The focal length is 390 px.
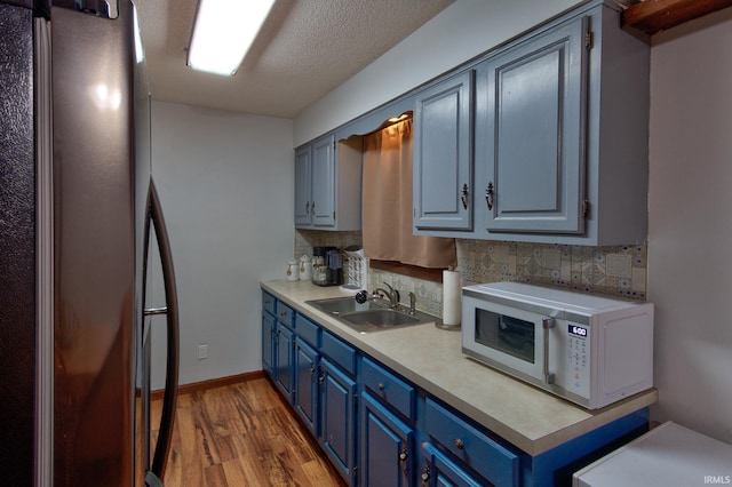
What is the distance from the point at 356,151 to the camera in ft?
9.39

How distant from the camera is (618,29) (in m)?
1.19

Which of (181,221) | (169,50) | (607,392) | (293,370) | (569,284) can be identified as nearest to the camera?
(607,392)

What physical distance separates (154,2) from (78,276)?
165cm

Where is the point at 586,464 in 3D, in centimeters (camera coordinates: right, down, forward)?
(64, 65, 115)

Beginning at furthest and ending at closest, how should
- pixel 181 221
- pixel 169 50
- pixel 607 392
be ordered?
pixel 181 221 → pixel 169 50 → pixel 607 392

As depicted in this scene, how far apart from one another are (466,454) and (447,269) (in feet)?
3.72

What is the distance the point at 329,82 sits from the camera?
8.68ft

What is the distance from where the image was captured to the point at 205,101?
3.07 meters

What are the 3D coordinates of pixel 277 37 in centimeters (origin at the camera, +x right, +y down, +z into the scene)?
(-45, -104, 199)

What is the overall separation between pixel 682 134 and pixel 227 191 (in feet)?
9.97

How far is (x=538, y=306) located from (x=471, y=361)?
41 cm

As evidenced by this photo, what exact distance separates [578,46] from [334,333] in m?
1.60

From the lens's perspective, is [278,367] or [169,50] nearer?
[169,50]

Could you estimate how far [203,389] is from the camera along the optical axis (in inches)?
129

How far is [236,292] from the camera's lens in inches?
135

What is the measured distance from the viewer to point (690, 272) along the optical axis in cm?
123

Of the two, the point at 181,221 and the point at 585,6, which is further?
the point at 181,221

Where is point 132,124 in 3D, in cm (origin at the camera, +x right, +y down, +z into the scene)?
(-34, -17, 56)

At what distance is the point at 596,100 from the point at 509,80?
1.13 ft

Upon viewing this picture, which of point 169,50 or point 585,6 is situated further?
point 169,50

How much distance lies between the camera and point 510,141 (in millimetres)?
1417

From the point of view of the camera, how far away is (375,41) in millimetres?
2037
